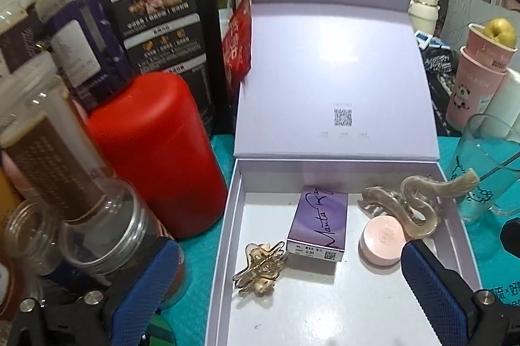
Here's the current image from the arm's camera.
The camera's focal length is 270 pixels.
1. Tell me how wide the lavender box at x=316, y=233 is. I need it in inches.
1.9 in
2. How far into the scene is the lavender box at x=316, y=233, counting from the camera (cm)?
23.2 cm
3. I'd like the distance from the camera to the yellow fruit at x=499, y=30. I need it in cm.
26.3 cm
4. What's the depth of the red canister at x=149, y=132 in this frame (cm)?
18.1 cm
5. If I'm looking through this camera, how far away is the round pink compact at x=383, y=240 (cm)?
24.4 cm
